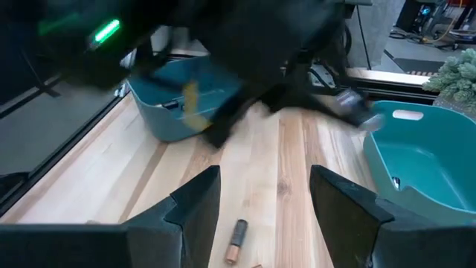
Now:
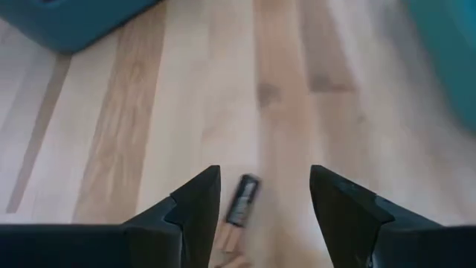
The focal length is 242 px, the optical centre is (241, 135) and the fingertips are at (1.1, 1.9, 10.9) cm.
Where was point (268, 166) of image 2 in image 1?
[281, 227]
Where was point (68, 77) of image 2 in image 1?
[164, 155]
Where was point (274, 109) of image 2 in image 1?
[287, 198]
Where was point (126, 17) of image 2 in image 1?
[203, 130]
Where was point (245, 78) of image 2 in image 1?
[271, 177]
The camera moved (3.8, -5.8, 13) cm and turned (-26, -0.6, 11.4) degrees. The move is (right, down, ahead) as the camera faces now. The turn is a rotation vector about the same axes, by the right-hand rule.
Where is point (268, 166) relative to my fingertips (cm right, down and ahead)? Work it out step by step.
In image 1: (281, 227)
Lens distortion: small
Without the rotation = (281, 227) rotated by (26, 0.6, -11.4) degrees = (287, 104)
Disparity in y = 104 - 166 = -62 px
Pixels from centre = 104 - 135 = -31 px
Depth = (focal length · move down - pixels from centre · move ahead) / disparity = (242 · (-5.8) - (-31) · 13) / (-62) = (-1403.6 - (-403)) / (-62) = -1000.6 / (-62) = 16.1 cm
Right of the camera = (x - centre x) · depth / focal length = (268 - 241) · 16.1 / 242 = 1.8 cm
Down from the camera = (y - centre y) · depth / focal length = (166 - 135) · 16.1 / 242 = 2.1 cm
Offset = (right, down, depth) - fingertips = (1.8, 2.1, 16.1) - (1.1, 1.9, 10.9) = (0.7, 0.2, 5.2) cm
Is that point where the fingertips would close? no
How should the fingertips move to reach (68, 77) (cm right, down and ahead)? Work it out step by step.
In image 1: (164, 155)
Lens distortion: small
Without the rotation = (164, 155) rotated by (26, 0.6, -11.4) degrees = (157, 58)
Disparity in x = 157 - 68 = 89 px
Pixels from centre = 157 - 241 = -84 px
Depth = (focal length · move right - pixels from centre · move ahead) / disparity = (242 · 3.8 - (-84) · 13) / 89 = (919.6 - (-1092)) / 89 = 2011.6 / 89 = 22.6 cm
Right of the camera ≈ -16.4 cm
Down from the camera ≈ -5.4 cm
Offset = (right, down, depth) - fingertips = (-16.4, -5.4, 22.6) - (1.1, 1.9, 10.9) = (-17.5, -7.3, 11.7) cm
Is that point where the fingertips would close? no
